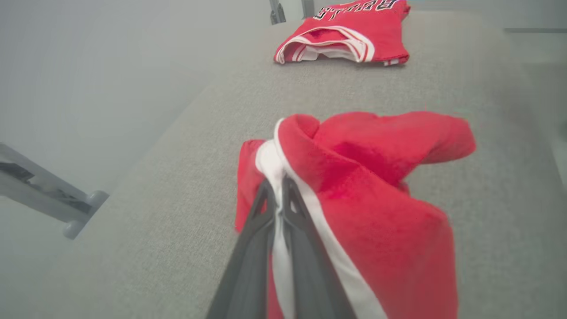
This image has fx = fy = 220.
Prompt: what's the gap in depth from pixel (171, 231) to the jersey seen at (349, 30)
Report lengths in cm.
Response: 10.7

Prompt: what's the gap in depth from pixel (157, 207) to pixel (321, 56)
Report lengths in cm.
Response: 9.7

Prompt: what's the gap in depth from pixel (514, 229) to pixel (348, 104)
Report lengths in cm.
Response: 10.1

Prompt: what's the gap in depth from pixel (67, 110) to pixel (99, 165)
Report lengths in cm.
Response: 7.5

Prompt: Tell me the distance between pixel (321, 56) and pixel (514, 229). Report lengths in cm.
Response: 30.1

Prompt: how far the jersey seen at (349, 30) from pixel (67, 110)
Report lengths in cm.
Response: 54.0

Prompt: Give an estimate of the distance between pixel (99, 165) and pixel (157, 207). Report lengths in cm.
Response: 38.6

